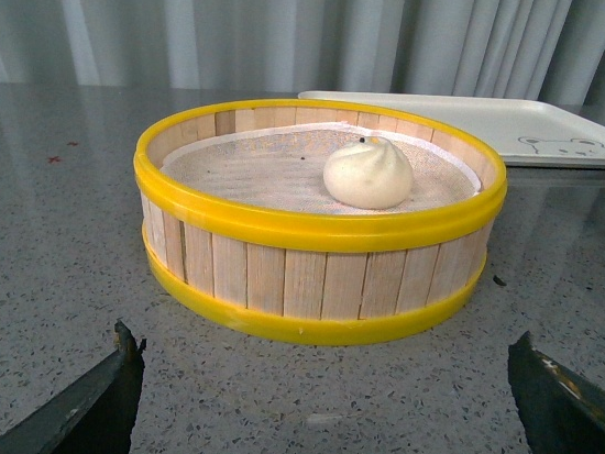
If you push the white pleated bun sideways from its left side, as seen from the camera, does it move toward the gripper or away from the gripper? away from the gripper
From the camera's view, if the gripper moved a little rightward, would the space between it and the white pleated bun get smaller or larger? smaller
